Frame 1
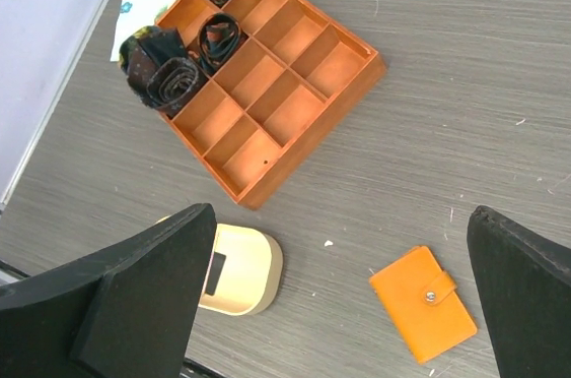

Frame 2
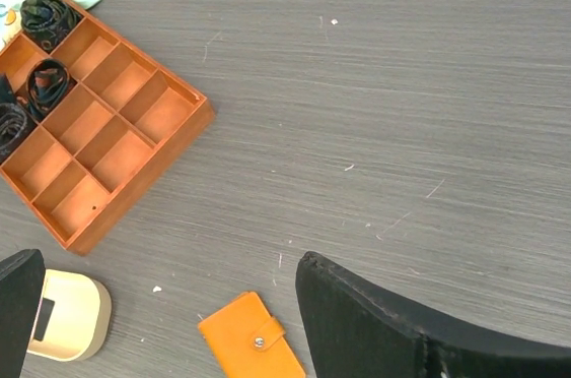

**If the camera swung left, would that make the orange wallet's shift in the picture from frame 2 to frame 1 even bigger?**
yes

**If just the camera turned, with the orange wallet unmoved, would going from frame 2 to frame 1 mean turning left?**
yes

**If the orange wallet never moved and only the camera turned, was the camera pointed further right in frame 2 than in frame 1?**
yes

